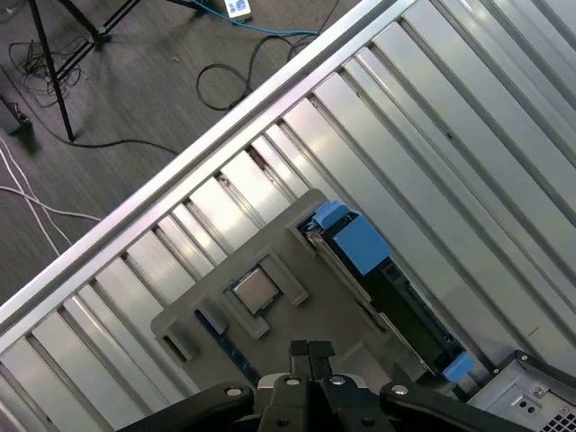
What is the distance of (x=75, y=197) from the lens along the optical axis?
3.900 feet

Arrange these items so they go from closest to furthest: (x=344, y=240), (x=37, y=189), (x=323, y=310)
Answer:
(x=344, y=240) → (x=323, y=310) → (x=37, y=189)

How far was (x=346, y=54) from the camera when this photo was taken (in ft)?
1.163

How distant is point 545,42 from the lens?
35.8 cm

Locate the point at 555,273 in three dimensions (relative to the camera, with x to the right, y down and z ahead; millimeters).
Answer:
(268, 53, 350)

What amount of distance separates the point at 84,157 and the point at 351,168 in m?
1.132

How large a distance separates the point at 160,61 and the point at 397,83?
3.538 feet

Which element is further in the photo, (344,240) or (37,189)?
(37,189)

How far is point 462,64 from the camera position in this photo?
356 mm

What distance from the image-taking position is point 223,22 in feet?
3.964

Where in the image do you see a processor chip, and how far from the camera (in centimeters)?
[254, 290], 32.8 centimeters

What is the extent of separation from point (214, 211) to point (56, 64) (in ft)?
3.970

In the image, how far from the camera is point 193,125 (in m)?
1.200

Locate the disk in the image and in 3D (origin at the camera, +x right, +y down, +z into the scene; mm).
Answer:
[395,297], at (59, 42, 192)

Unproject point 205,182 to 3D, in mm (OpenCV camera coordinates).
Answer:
(-79, -37, 353)

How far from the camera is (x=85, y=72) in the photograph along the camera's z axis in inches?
47.09

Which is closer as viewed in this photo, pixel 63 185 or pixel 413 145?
pixel 413 145

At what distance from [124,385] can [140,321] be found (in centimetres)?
6.4

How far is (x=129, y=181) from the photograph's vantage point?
3.909 feet
